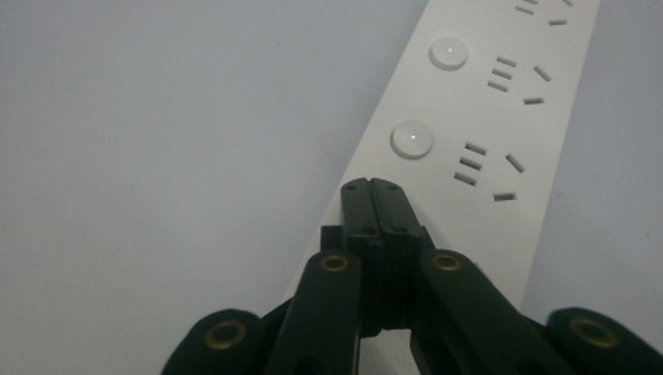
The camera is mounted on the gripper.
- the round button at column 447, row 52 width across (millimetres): 14
